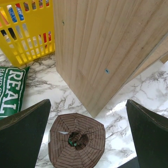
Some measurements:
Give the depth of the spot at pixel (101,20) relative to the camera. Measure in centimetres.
17.9

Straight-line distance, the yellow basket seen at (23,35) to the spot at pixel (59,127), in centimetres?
23.3

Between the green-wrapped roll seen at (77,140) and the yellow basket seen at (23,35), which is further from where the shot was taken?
yellow basket

